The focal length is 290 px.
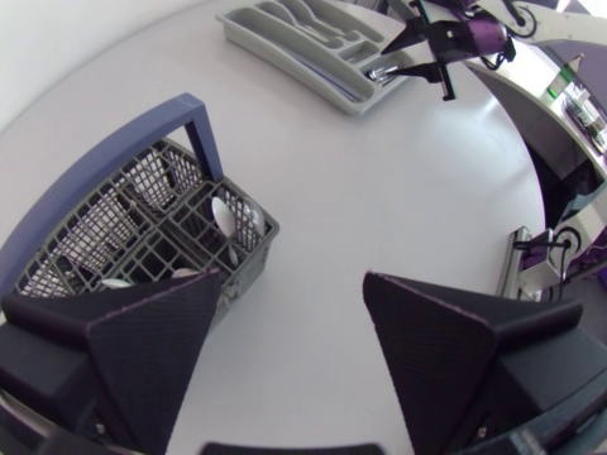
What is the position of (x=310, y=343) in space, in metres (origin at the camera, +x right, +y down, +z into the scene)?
(0.009, 0.129, 0.302)

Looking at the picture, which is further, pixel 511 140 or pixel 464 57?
pixel 511 140

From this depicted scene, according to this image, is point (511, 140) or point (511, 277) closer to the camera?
point (511, 277)

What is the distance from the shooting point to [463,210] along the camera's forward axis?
0.42m

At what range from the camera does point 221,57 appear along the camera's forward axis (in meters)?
0.46

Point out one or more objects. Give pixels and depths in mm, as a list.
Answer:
- spoon (224, 219): 199 mm
- basket (141, 215): 200 mm

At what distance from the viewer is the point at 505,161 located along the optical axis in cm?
50.5

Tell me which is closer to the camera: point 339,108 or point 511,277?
point 511,277

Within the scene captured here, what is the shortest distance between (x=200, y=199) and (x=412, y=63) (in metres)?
0.56

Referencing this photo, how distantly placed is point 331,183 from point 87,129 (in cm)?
40.1

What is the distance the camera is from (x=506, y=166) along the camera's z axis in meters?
0.50

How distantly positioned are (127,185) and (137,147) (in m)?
0.11

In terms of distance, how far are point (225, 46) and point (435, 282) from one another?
22.23 inches

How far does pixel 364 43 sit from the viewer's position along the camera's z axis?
50.3cm

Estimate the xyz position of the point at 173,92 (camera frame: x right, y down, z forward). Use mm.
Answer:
(-215, -222, 404)

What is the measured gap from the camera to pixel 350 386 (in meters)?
0.29

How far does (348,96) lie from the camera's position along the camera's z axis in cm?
46.2

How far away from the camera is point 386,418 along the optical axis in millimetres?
277
